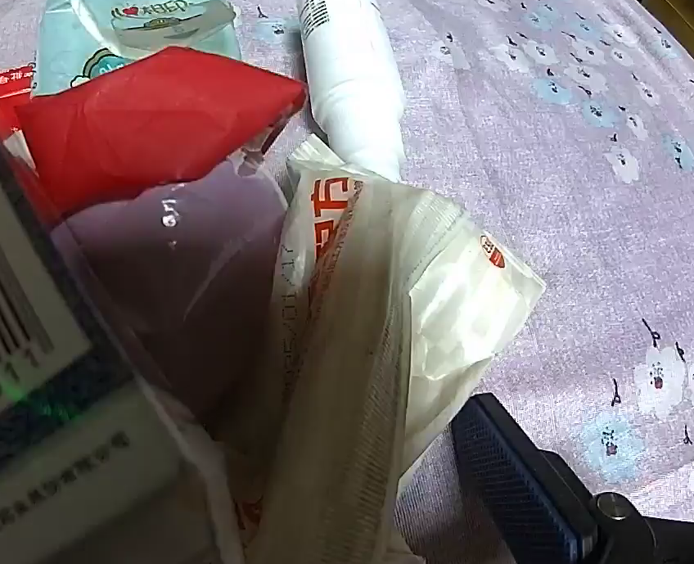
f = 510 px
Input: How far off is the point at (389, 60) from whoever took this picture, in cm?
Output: around 15.1 cm
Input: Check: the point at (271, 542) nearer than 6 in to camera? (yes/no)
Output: yes
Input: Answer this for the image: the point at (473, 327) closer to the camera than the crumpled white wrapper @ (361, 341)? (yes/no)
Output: no
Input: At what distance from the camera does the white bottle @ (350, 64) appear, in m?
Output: around 0.144 m
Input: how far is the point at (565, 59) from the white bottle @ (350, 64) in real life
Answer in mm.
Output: around 138 mm
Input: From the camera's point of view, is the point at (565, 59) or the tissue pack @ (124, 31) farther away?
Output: the point at (565, 59)
